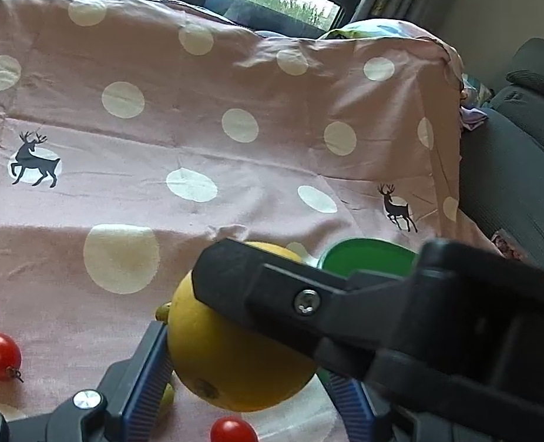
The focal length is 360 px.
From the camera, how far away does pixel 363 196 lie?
2.089ft

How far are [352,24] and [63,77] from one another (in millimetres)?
715

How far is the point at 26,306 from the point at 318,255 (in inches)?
12.57

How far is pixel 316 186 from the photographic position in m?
0.587

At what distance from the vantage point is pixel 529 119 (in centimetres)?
82.2

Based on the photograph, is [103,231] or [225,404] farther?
[103,231]

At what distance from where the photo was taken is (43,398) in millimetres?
176

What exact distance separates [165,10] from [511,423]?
70.4cm

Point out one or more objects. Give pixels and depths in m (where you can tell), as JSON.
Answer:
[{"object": "cloth", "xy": [77, 219]}, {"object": "grapefruit", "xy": [238, 354], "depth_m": 0.085}, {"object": "cherry tomato", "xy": [235, 434], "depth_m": 0.192}]

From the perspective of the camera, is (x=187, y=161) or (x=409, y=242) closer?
(x=187, y=161)

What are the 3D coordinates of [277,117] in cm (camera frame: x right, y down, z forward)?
(1.1, -18.7, 63.6)

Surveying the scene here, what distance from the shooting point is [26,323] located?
0.208 metres

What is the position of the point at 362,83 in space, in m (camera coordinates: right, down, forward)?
(0.190, -0.288, 0.698)

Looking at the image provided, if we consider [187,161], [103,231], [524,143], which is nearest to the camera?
[103,231]

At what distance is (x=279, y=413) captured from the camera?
221 millimetres

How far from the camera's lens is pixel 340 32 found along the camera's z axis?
79.0cm

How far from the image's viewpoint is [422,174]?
673mm

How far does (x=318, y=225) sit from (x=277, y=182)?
0.356ft
